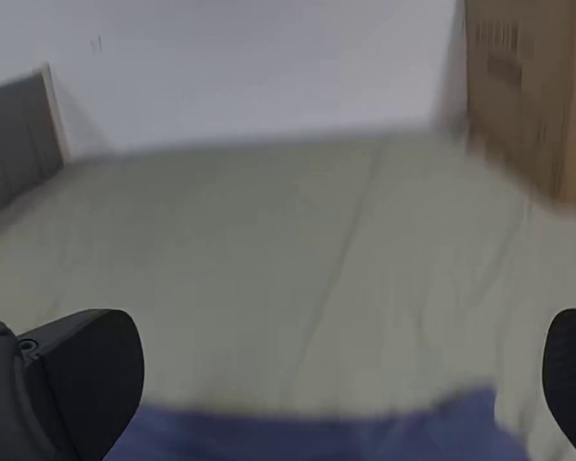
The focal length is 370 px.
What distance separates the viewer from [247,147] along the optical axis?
1205mm

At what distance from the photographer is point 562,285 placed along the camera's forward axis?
17.27 inches

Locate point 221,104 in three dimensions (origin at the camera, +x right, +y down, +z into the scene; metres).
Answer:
(-0.228, -0.404, 1.149)

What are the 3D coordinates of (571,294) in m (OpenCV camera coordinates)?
(0.392, 0.117, 0.418)

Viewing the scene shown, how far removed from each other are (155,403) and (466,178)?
0.760 m

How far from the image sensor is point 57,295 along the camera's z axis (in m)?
0.593

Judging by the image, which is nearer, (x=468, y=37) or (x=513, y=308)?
(x=513, y=308)

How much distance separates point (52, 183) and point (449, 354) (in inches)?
51.02

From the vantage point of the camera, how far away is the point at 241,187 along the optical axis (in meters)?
0.917

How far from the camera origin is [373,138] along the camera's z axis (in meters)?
1.115

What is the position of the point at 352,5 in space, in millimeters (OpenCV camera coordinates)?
(179, -658, 923)

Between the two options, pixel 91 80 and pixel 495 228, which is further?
pixel 91 80

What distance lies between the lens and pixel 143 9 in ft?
3.320

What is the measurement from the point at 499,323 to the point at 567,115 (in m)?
0.387

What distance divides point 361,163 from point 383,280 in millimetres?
486

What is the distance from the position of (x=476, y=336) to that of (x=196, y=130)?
3.532ft

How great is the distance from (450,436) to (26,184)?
1338mm

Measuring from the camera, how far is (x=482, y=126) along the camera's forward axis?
94.0 cm

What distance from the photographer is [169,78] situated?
112.8 centimetres

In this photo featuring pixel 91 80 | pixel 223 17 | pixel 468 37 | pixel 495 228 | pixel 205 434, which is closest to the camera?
pixel 205 434

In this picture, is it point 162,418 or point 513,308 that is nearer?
point 162,418

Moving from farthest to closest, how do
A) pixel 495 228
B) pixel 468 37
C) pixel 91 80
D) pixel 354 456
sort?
1. pixel 91 80
2. pixel 468 37
3. pixel 495 228
4. pixel 354 456

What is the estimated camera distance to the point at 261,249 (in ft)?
2.195
